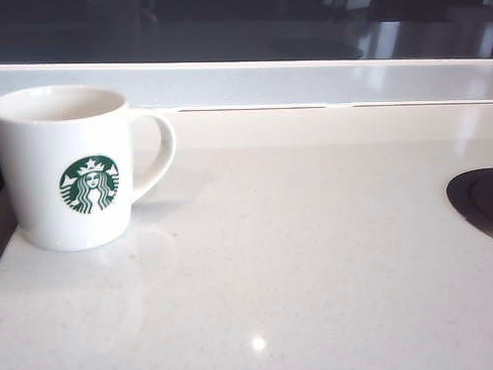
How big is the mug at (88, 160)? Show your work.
True size ≈ 12.4 cm
Edges: (5, 181), (175, 139)
Size in pixels = sqrt((175 - 5)^2 + (181 - 139)^2) = 175 px
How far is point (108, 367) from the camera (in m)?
0.221
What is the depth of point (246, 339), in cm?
23.7
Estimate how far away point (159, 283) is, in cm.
27.7
